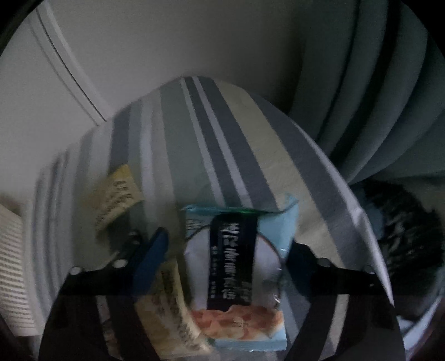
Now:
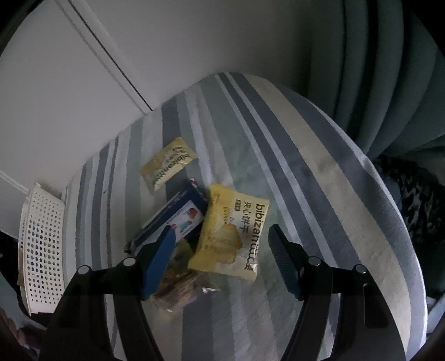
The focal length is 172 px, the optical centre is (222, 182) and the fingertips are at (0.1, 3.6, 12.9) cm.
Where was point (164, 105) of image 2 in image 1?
[117, 115]
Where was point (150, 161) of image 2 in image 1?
[92, 194]
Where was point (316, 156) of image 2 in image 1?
[298, 211]
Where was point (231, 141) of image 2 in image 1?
[186, 179]
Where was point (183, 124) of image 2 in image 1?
[132, 145]
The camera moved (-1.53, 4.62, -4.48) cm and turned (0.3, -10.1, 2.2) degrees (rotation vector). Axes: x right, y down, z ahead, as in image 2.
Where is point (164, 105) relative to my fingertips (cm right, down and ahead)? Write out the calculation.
Match in image 1: (117, 115)
Lens distortion: significant, but it mostly cancels in the depth
With the camera's turn undone = (117, 115) rotated by (-0.3, 10.1, -2.2) degrees = (153, 125)
Shift in y = 125 - 105 = 20 px
Pixels from centre = 125 - 182 = -57 px
Depth = (focal length · move down - pixels from centre · move ahead) / shift = (172 · 4.62 - (-57) · (-4.48)) / 20 = (794.64 - 255.36) / 20 = 539.28 / 20 = 27.0 cm
Right of the camera ≈ -10.2 cm
Down from the camera ≈ -13.6 cm
From the fingertips = (right, down, depth) - fingertips = (-10.2, -13.6, 27.0) - (0.1, 3.6, 12.9) = (-10.3, -17.2, 14.1) cm
Would closing now pinch that exact spot? no
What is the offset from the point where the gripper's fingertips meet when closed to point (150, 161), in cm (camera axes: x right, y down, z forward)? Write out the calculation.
Match in image 1: (92, 194)
Lens distortion: too large to triangulate
Depth by eye ≈ 21.5 cm
Right of the camera ≈ -9.7 cm
Down from the camera ≈ -2.8 cm
From the fingertips = (right, down, depth) - fingertips = (-9.7, -2.8, 21.5) - (0.1, 3.6, 12.9) = (-9.8, -6.4, 8.6) cm
Would closing now pinch that exact spot? no
